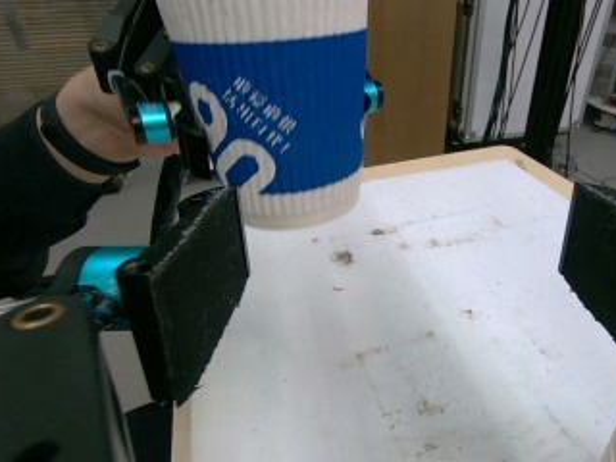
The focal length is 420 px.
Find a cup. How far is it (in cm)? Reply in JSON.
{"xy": [270, 52], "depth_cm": 12.2}
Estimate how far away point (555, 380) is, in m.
0.35
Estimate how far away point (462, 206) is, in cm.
58.9
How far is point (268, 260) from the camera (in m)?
0.49
